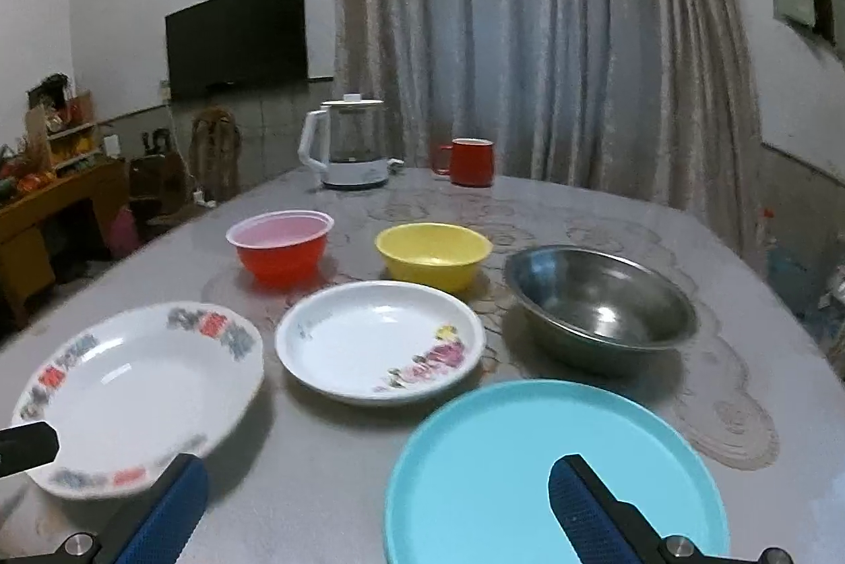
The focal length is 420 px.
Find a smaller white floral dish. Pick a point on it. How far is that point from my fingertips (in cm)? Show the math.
Where the fingertips would meet: pixel (380, 447), depth ≈ 12.9 cm
Smaller white floral dish: pixel (381, 341), depth ≈ 33.1 cm
Ahead = object depth - fingertip depth = 33.1 - 12.9 = 20.2 cm
Right of the fingertips ≈ 0.2 cm
Down from the fingertips ≈ -2.9 cm
Distance = sqrt(ahead^2 + right^2 + down^2) = sqrt(20.2^2 + 0.2^2 + (-2.9)^2) = 20.4 cm
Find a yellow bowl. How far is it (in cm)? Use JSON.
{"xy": [455, 250], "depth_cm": 44.6}
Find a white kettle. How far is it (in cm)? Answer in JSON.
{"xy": [343, 137], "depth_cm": 70.8}
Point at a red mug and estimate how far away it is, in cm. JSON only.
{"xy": [471, 165], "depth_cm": 73.1}
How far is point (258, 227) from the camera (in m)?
0.46
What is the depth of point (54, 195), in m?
1.96
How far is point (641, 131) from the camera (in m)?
1.43
